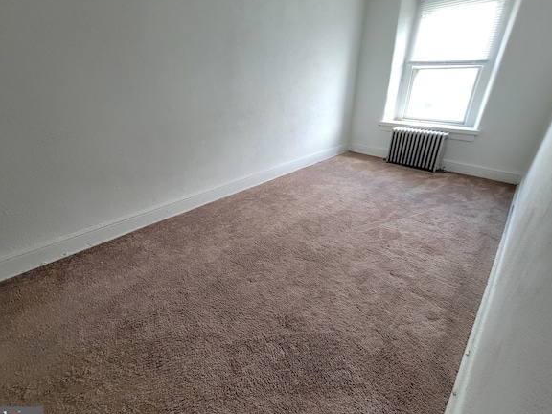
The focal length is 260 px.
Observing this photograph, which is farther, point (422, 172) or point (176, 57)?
point (422, 172)

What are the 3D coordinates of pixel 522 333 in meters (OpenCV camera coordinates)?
(0.51, 0.26, 0.54)

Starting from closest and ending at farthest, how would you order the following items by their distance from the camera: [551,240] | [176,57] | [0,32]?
[551,240], [0,32], [176,57]

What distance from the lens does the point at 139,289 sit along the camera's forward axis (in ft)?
4.86

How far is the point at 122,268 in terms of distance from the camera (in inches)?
64.5

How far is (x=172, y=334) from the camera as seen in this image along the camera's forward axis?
1228mm

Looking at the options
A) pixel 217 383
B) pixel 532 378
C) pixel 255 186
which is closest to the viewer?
pixel 532 378

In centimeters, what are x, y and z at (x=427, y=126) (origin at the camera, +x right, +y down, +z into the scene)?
(221, -119, 372)

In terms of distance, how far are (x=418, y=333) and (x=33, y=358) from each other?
69.1 inches

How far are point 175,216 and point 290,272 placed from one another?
124cm

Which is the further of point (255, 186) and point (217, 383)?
point (255, 186)

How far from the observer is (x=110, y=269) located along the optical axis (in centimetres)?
163

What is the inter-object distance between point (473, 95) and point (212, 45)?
348 cm

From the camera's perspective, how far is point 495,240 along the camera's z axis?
2038 mm

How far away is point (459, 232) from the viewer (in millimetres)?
2157

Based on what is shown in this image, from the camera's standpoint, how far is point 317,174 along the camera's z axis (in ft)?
11.2

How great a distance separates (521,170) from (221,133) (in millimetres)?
3641

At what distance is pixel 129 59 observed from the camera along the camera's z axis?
171cm

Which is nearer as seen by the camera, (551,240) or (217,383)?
(551,240)

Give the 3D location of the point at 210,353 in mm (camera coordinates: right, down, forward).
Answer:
(-293, 648, 1152)

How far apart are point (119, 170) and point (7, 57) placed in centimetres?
80

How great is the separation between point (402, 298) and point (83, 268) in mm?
1956

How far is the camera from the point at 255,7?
2.32 meters
